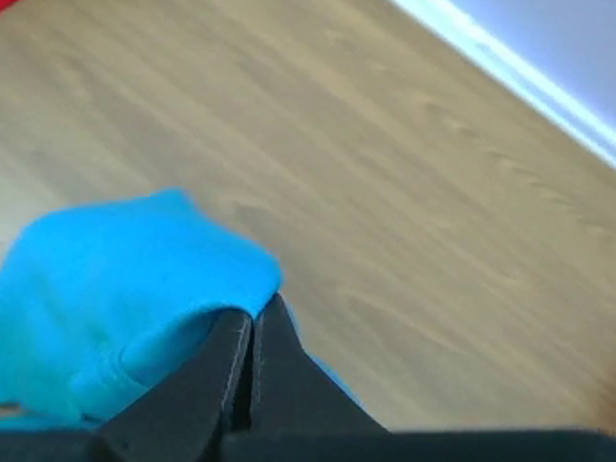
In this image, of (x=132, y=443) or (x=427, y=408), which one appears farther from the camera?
(x=427, y=408)

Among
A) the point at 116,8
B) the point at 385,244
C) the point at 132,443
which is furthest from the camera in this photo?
the point at 116,8

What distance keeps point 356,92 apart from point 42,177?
25.4cm

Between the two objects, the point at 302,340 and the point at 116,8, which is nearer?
the point at 302,340

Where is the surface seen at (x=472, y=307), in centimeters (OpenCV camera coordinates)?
(12.1, 5.6, 52.7)

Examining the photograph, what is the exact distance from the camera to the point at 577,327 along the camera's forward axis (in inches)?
21.00

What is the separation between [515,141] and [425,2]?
14.8cm

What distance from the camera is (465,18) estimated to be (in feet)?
2.015

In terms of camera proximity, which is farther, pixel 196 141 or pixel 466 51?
pixel 466 51

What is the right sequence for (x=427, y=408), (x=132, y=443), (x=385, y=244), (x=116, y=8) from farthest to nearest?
(x=116, y=8)
(x=385, y=244)
(x=427, y=408)
(x=132, y=443)

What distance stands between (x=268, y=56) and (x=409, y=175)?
151mm

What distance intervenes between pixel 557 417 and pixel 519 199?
0.548 feet

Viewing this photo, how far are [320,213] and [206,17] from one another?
196 mm

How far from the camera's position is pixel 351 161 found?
1.824 feet

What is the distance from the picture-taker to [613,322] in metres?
0.538

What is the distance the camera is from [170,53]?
1.863 feet

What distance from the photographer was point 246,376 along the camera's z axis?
10.4 centimetres

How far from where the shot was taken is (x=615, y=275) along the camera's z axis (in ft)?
1.811

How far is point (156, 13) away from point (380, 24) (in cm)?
18.9

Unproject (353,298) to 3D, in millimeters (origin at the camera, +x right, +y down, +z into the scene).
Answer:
(32, 49, 518)

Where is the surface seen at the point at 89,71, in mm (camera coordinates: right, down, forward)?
(-173, -127, 553)

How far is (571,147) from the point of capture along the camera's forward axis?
58.7 centimetres

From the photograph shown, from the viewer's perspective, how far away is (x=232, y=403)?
9.2 centimetres
